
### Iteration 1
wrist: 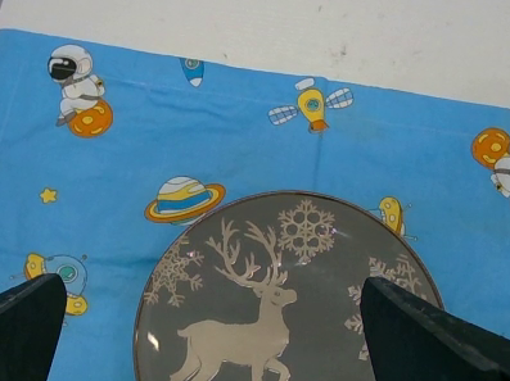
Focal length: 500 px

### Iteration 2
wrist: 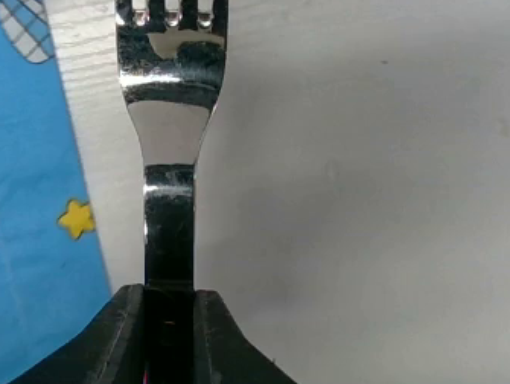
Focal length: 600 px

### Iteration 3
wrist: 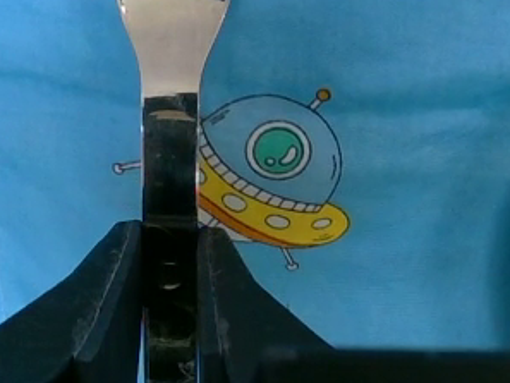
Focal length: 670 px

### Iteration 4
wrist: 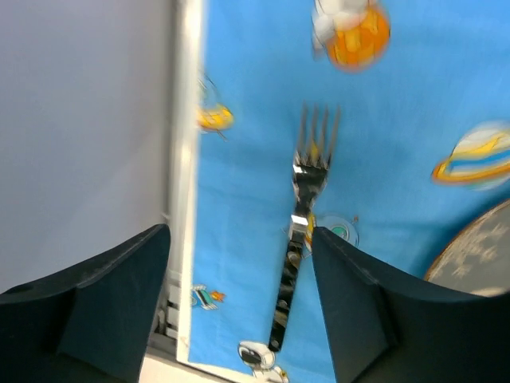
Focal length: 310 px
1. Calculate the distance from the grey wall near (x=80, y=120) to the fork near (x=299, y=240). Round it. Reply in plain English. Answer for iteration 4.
The 3D distance between the grey wall near (x=80, y=120) and the fork near (x=299, y=240) comes to 0.16 m.
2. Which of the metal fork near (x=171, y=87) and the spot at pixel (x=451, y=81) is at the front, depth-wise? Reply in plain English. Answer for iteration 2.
In the depth comparison of the metal fork near (x=171, y=87) and the spot at pixel (x=451, y=81), the closer one is the metal fork near (x=171, y=87).
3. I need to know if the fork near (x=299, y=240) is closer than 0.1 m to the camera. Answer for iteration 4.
No
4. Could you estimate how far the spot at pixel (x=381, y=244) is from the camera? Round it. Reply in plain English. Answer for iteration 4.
The distance between the lens and the spot at pixel (x=381, y=244) is 0.21 m.
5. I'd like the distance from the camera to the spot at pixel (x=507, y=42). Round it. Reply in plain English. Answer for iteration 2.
Along the camera's viewing axis, the spot at pixel (x=507, y=42) is 0.19 m out.
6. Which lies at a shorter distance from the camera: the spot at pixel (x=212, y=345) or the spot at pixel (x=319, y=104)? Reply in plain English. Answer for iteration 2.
Between the spot at pixel (x=212, y=345) and the spot at pixel (x=319, y=104), the one that comes first in depth is the spot at pixel (x=212, y=345).
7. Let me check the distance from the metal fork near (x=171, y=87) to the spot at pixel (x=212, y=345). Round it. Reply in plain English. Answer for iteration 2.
The straight-line distance between the metal fork near (x=171, y=87) and the spot at pixel (x=212, y=345) is 0.06 m.
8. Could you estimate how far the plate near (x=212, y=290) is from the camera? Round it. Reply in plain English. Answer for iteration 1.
The z-distance from the camera to the plate near (x=212, y=290) is 0.35 m.
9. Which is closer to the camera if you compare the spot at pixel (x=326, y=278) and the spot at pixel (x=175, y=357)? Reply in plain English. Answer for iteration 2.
When the spot at pixel (x=326, y=278) and the spot at pixel (x=175, y=357) are compared by distance to the camera, the closer is the spot at pixel (x=175, y=357).
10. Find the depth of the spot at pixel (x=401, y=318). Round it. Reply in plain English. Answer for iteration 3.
From where the picture was taken, the spot at pixel (x=401, y=318) is about 0.18 m away.
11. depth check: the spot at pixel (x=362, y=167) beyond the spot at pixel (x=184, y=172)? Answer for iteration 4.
No
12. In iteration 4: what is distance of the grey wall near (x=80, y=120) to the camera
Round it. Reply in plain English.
The range from the camera to the grey wall near (x=80, y=120) is 0.18 m.
